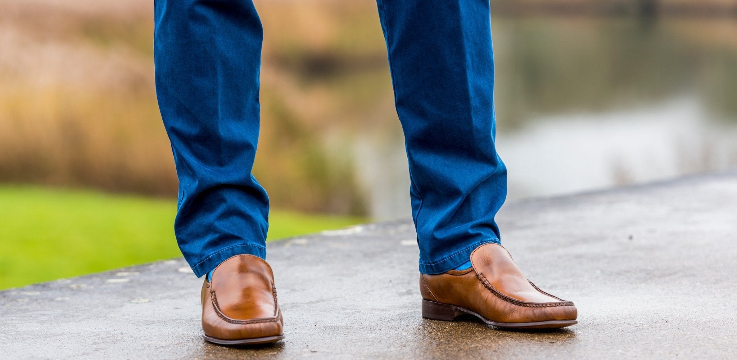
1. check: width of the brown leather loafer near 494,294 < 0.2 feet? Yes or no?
No.
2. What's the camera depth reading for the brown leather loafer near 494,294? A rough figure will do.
5 feet.
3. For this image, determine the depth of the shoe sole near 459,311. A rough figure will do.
5 feet.
